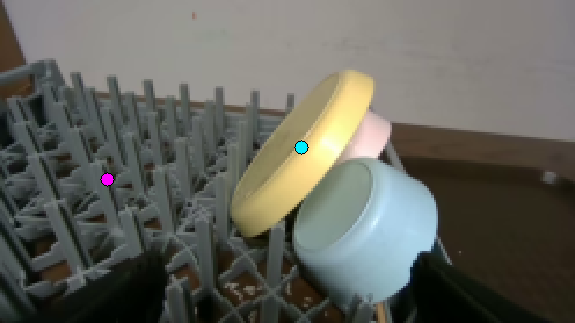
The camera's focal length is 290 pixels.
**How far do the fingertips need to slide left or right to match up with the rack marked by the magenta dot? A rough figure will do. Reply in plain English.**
Compared with the fingertips, the rack marked by the magenta dot sits off to the side by 16 centimetres to the left.

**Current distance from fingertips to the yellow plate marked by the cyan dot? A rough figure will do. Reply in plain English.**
The yellow plate marked by the cyan dot lies roughly 11 centimetres from the fingertips.

